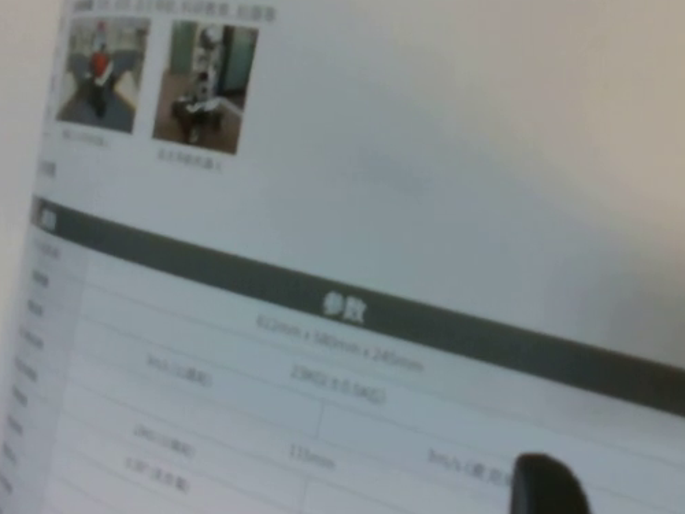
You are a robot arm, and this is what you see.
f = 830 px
[INFO] pixel (654, 479) distance from viewpoint (inches): 5.5
[INFO] estimated depth of pixel (103, 311) (inches): 7.9
[INFO] pixel (23, 226) range from camera (inches): 9.2
[INFO] pixel (548, 98) depth value (inches): 6.0
